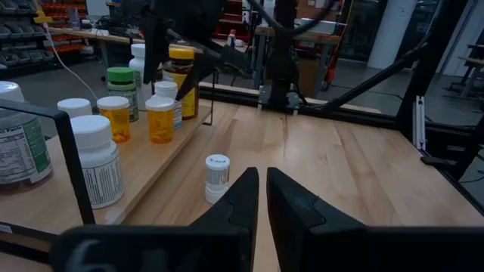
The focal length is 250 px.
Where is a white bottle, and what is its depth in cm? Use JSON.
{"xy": [96, 146], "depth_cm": 24.6}
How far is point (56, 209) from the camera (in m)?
0.264
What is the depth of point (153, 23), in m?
0.317
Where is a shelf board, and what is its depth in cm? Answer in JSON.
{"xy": [42, 210], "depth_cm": 26.1}
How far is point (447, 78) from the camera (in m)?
4.409
